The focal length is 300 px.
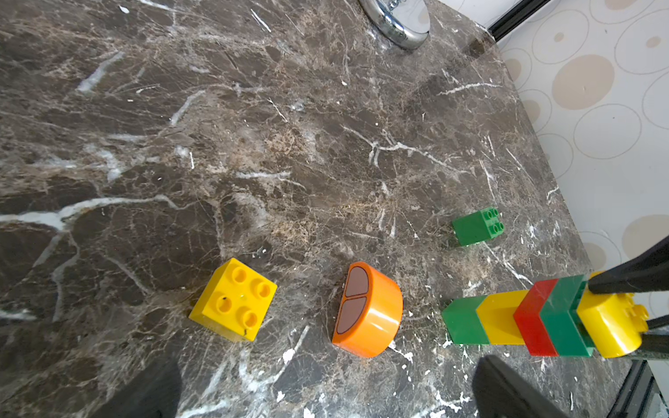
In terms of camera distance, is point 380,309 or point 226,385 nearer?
point 226,385

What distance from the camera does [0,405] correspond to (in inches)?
4.95

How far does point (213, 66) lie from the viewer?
0.241m

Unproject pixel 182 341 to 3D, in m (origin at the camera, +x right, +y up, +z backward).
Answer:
(-0.090, -0.073, -0.172)

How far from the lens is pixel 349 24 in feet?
1.238

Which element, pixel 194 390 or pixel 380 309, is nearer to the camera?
pixel 194 390

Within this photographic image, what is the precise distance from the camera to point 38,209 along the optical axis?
15.2 centimetres

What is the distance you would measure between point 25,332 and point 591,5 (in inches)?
37.97

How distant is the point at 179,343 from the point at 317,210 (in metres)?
0.136

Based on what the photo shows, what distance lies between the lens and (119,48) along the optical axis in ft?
0.662

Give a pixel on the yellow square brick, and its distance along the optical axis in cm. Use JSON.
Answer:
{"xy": [232, 300], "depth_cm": 15.6}

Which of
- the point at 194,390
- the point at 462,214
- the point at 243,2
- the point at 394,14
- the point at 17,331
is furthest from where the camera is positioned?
the point at 394,14

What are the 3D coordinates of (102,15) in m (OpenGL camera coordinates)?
(-0.164, 0.128, -0.202)

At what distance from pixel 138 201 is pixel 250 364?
0.390ft

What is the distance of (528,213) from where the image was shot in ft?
1.662

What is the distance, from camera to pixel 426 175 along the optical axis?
0.370 metres

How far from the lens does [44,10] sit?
181mm

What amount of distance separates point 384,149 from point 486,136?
0.264m
